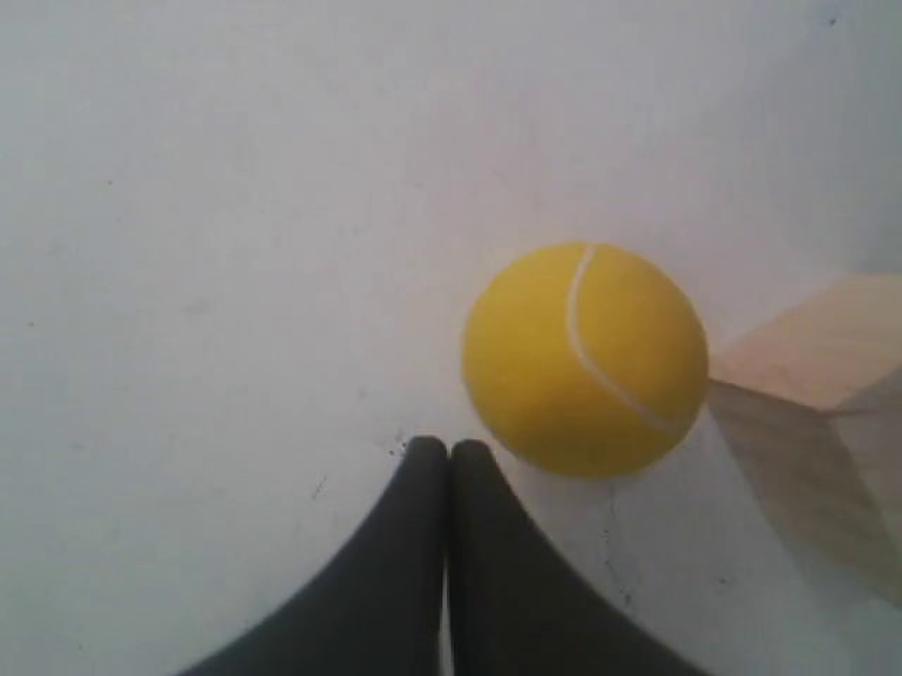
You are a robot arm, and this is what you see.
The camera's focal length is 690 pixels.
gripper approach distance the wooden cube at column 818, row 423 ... 0.030 metres
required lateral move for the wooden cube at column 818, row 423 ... Right
